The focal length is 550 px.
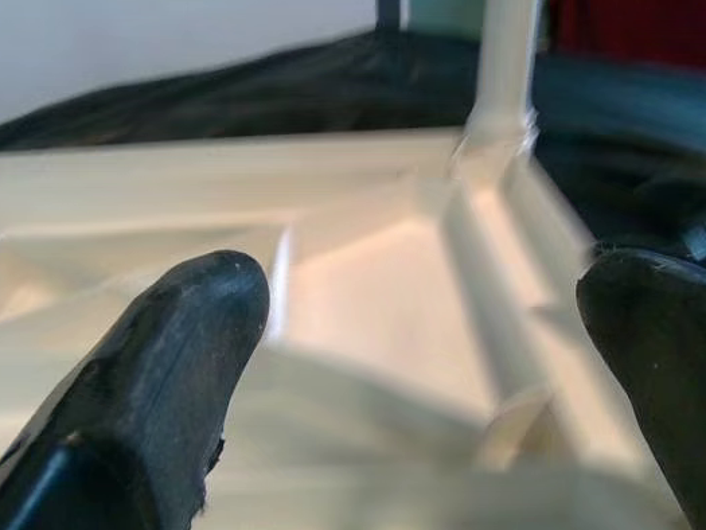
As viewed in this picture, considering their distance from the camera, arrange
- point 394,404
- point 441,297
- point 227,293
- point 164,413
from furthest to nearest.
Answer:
point 441,297
point 394,404
point 227,293
point 164,413

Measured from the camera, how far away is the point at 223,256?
9.4 centimetres

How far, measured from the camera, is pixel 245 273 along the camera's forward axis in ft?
0.31

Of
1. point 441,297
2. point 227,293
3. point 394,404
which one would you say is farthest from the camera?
point 441,297

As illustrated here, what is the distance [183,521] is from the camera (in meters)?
0.07

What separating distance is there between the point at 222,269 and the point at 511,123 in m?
0.33

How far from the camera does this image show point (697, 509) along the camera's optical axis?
70 mm

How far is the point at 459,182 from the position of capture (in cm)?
34.5

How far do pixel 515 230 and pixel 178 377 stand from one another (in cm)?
26.7

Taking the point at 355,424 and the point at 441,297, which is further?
the point at 441,297

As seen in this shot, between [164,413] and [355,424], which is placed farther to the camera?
[355,424]

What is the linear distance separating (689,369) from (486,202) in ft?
0.89

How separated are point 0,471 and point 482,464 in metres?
0.18

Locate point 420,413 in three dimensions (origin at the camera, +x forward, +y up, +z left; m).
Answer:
(0.198, -0.054, -0.025)

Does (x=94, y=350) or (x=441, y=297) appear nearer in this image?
(x=94, y=350)

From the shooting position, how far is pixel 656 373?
78 mm

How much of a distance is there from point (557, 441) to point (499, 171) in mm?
195

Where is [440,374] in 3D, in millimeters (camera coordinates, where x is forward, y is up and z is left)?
(212, -42, -34)

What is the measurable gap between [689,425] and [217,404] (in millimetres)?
66

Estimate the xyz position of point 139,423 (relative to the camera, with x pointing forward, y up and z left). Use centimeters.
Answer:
(6.0, -1.7, 2.3)

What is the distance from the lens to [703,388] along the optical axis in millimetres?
68

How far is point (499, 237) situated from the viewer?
298mm

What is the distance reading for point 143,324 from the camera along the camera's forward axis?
0.07m
